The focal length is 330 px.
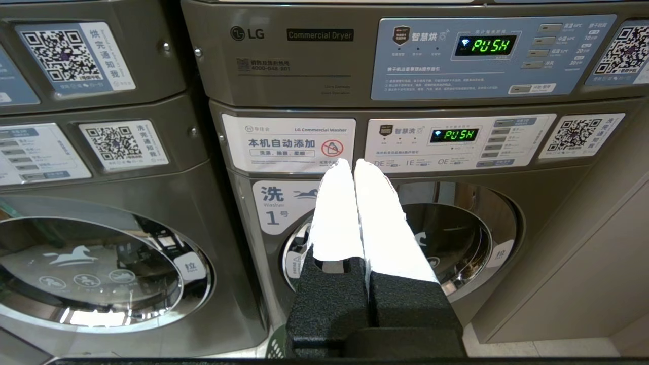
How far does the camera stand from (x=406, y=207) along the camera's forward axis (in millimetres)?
604

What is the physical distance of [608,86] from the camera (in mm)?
446

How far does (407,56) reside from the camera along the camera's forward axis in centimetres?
38.0

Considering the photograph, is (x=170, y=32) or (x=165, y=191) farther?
(x=165, y=191)

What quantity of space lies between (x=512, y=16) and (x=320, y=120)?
0.822 feet

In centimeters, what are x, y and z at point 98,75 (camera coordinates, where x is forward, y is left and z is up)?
(39.8, 28.1, 13.4)

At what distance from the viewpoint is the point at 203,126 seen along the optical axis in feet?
1.66

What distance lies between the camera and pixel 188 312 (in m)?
0.83

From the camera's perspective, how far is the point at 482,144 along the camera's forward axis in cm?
48.5

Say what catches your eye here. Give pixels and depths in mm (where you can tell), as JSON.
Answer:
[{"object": "beige wall", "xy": [598, 263], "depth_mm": 812}, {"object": "basket", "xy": [277, 347]}]

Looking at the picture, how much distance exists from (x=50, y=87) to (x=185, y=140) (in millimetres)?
169

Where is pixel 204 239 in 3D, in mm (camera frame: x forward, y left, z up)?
(663, 248, -113)

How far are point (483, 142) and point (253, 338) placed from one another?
876 mm

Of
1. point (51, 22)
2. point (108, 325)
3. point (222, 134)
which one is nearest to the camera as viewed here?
point (51, 22)

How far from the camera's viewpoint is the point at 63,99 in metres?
0.41

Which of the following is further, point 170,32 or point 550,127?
point 550,127

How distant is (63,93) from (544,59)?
600 mm

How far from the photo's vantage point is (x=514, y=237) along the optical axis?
71.2 centimetres
